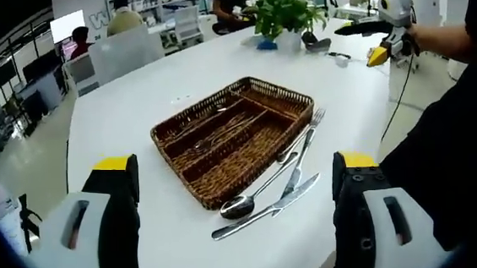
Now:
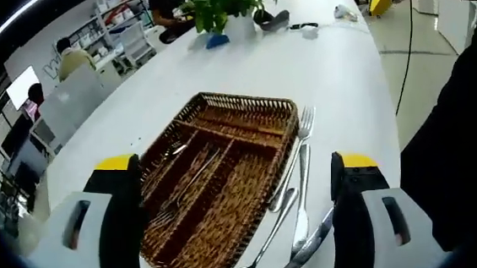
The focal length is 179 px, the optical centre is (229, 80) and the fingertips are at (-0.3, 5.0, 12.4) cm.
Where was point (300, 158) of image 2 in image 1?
[306, 136]
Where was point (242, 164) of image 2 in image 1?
[267, 129]
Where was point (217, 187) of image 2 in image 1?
[244, 139]
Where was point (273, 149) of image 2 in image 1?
[291, 121]
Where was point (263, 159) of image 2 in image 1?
[282, 129]
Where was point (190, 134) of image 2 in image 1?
[234, 102]
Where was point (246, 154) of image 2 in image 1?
[271, 124]
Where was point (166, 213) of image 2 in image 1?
[201, 147]
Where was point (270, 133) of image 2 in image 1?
[291, 116]
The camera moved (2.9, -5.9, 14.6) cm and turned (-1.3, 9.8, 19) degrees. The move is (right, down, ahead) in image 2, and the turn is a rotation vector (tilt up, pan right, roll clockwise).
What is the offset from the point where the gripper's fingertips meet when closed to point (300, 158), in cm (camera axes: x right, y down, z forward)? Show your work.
Same point in image 1: (306, 136)
Lens distortion: too large to triangulate
Estimated depth ≈ 25.6 cm
Right of the camera ≈ 11.6 cm
Down from the camera ≈ 12.7 cm
From the fingertips = (right, down, depth) − fingertips = (11.6, 12.7, 25.6) − (-0.3, 5.0, 12.4) = (11.9, 7.7, 13.2) cm
Would closing now pinch that exact spot? no
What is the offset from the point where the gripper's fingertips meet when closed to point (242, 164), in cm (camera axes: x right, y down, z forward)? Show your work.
Same point in image 1: (267, 129)
Lens distortion: too large to triangulate
Estimated depth ≈ 28.2 cm
Right of the camera ≈ 2.3 cm
Down from the camera ≈ 14.3 cm
From the fingertips = (right, down, depth) − fingertips = (2.3, 14.3, 28.2) − (-0.3, 5.0, 12.4) = (2.6, 9.3, 15.8) cm
Would closing now pinch that exact spot? no
